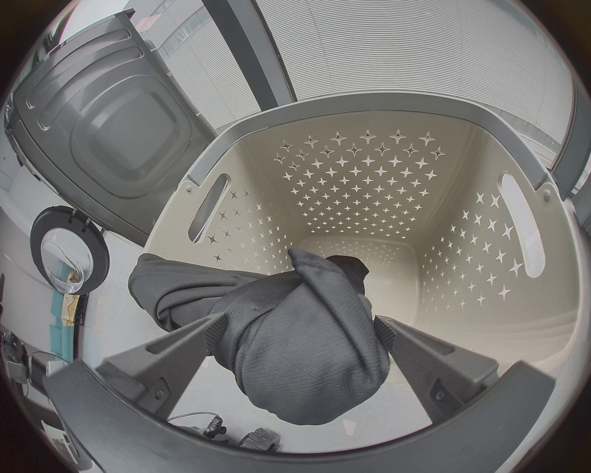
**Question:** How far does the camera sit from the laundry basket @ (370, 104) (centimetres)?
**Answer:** 14.7 centimetres

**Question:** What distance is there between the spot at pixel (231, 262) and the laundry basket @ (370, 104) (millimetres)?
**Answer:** 297 millimetres

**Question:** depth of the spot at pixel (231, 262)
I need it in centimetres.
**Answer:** 24.8 centimetres

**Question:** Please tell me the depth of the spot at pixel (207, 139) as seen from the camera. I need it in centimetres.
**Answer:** 40.9 centimetres

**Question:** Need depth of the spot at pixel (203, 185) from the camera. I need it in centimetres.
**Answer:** 19.4 centimetres

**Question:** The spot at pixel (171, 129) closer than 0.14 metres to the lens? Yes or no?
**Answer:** no

